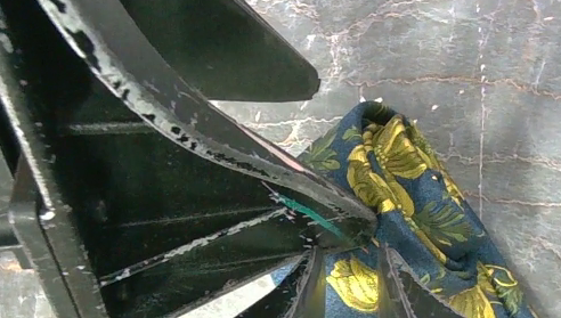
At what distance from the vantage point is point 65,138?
0.331 feet

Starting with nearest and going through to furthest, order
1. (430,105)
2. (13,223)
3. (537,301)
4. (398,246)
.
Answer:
(13,223) → (398,246) → (537,301) → (430,105)

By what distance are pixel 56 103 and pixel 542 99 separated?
159mm

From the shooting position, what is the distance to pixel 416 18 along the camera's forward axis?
20.9 cm

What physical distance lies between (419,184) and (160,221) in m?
0.080

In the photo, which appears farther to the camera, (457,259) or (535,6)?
(535,6)

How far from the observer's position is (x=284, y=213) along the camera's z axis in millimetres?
134

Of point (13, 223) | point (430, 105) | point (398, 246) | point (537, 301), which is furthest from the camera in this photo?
point (430, 105)

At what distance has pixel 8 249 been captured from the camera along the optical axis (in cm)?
13.3

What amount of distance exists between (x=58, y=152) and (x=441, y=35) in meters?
0.157

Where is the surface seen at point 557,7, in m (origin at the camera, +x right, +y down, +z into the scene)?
(0.102, -0.057, 0.174)

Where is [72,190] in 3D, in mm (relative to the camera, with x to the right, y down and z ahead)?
(-40, 7, 103)

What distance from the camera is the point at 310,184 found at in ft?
0.419

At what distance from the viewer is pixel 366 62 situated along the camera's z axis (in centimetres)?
22.2

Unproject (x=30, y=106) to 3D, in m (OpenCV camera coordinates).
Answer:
(-0.041, -0.008, 0.089)

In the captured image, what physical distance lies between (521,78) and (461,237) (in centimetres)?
7.1

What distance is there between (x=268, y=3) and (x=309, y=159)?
11.7 cm

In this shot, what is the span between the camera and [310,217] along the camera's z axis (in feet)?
0.451

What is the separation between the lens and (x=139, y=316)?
0.131 meters

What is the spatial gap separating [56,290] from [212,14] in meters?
0.105

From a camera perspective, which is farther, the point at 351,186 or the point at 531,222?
the point at 531,222

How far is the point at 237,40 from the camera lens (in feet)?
0.613
